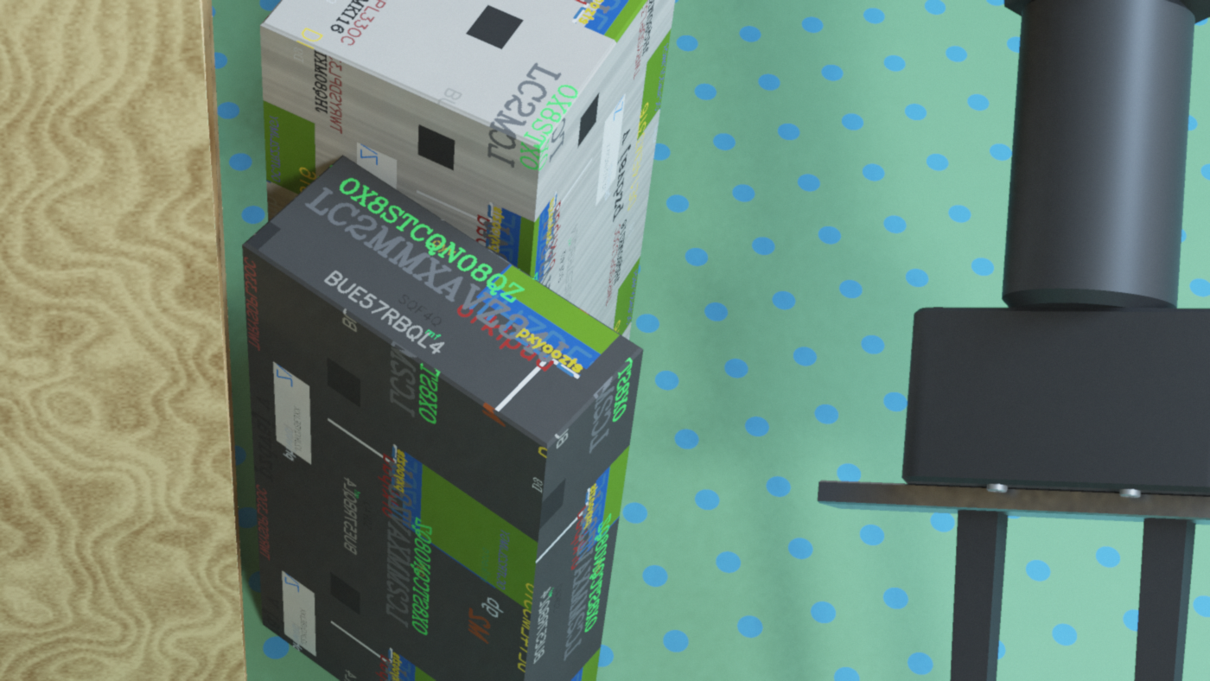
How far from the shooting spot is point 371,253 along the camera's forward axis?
25.87 inches

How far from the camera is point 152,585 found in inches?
23.35

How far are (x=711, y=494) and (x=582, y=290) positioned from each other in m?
0.132

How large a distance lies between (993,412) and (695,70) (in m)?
0.306

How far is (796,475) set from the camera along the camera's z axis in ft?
2.781

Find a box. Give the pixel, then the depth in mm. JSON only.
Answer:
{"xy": [428, 445], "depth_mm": 663}

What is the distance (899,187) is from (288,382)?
30.1 cm

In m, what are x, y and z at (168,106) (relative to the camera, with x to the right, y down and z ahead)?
(-0.076, -0.040, 0.469)

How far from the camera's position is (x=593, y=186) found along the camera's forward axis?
0.695 m

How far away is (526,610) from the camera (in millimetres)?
687

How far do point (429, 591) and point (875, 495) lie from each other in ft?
0.398

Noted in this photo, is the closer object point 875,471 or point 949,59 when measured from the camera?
point 875,471

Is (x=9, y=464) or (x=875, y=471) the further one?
(x=875, y=471)

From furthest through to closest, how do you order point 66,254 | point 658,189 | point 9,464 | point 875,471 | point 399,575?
1. point 658,189
2. point 875,471
3. point 399,575
4. point 9,464
5. point 66,254

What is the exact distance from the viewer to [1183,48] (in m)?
0.672

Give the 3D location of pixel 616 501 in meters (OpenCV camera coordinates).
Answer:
(0.003, 0.041, 0.696)

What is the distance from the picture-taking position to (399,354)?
643 mm

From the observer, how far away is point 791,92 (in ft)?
3.095
